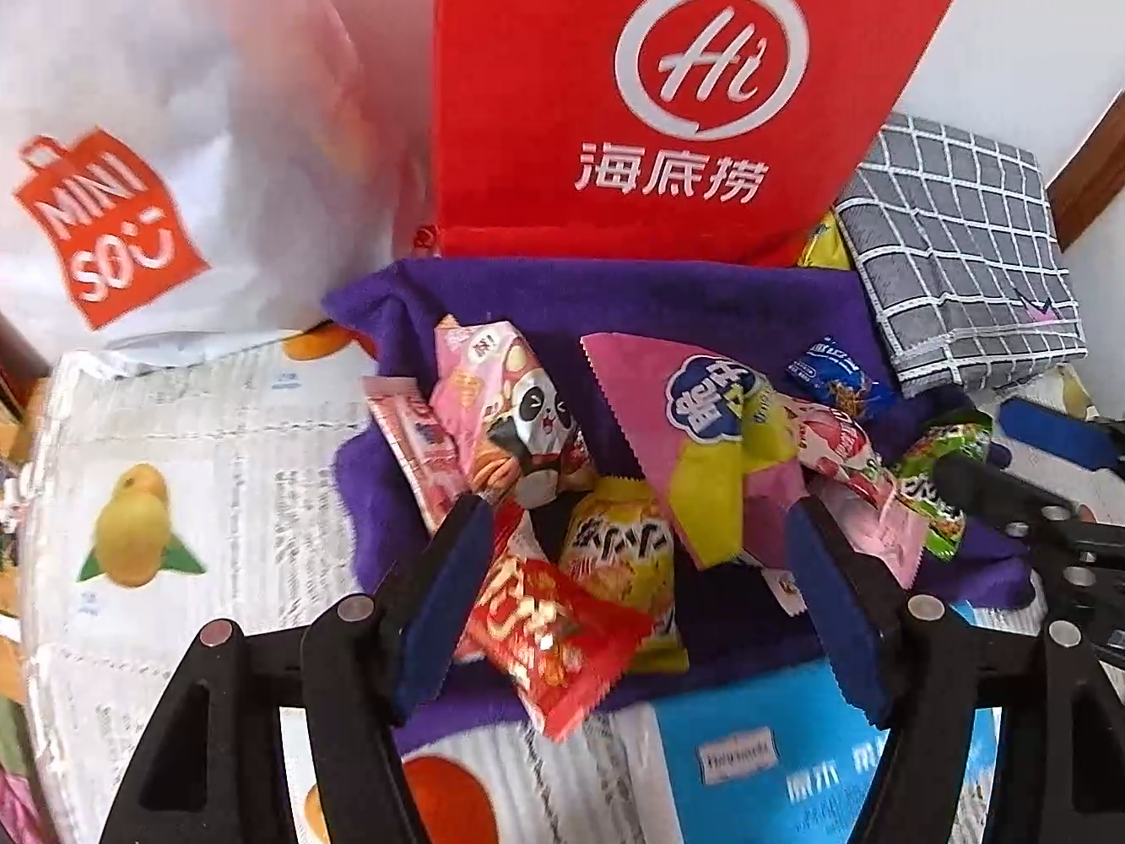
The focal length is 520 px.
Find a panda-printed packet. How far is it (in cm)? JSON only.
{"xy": [520, 445], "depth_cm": 18.0}
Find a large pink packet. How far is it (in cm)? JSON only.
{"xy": [702, 422], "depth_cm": 17.6}
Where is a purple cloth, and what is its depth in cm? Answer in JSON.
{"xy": [754, 315], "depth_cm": 30.3}
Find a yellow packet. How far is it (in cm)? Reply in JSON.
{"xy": [618, 540], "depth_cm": 17.4}
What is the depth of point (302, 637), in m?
0.062
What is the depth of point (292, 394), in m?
0.217
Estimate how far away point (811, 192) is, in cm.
26.7
